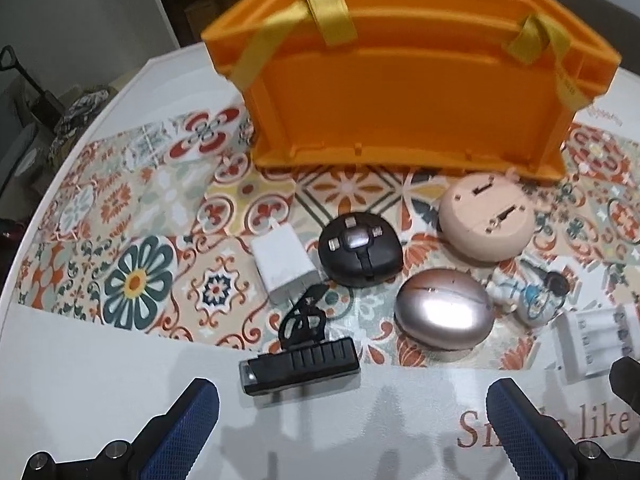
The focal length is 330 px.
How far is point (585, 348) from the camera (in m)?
0.182
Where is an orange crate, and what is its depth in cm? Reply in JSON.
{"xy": [410, 98], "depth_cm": 20.4}
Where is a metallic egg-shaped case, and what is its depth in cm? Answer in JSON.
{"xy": [443, 308], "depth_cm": 18.7}
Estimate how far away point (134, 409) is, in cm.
20.3
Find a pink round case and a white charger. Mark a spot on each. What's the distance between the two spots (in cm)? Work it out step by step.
Pink round case: pixel (487, 223), depth ~ 20.1 cm
White charger: pixel (282, 263), depth ~ 21.4 cm
Gap in the image plane ~ 13.9 cm
Depth gap = 21.4 - 20.1 = 1.3 cm
Total distance = sqrt(gap in the image plane**2 + depth gap**2) = sqrt(13.9**2 + 1.3**2) = 14.0 cm
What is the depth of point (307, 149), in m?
0.264
